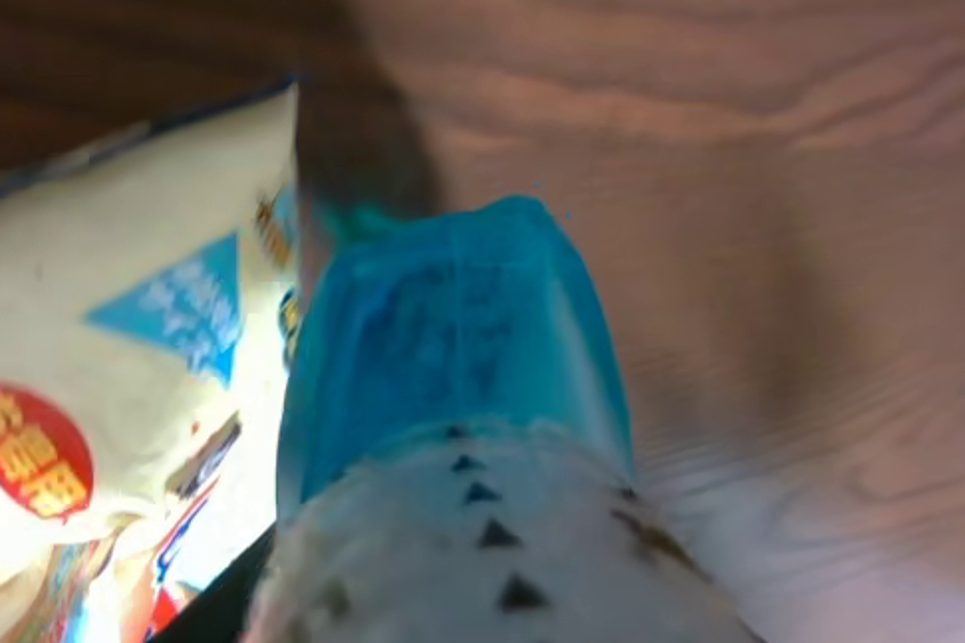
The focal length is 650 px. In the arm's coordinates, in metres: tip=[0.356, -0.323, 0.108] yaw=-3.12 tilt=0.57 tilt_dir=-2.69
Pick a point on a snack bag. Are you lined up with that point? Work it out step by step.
Snack bag: at (48, 318)
Spot straight below the gripper: (286, 398)
Offset right in the picture ~ -0.047 m
Offset up in the picture ~ 0.030 m
Picture right, in the arm's axes = (cos(yaw), sin(yaw)) = (cos(-3.12), sin(-3.12)) = (-1.000, -0.022)
Picture up, in the arm's axes = (-sin(yaw), cos(yaw)) = (0.022, -1.000)
Move = offset right * picture right + offset up * picture up = -0.047 * (-1.000, -0.022) + 0.030 * (0.022, -1.000) = (0.048, -0.029) m
Goal = tip + move = (0.356, -0.323) + (0.048, -0.029) = (0.404, -0.352) m
Distance to move = sqrt(0.048**2 + (-0.029)**2) = 0.056 m
Lined up (within 0.02 m)? 0.056 >= 0.02, so no
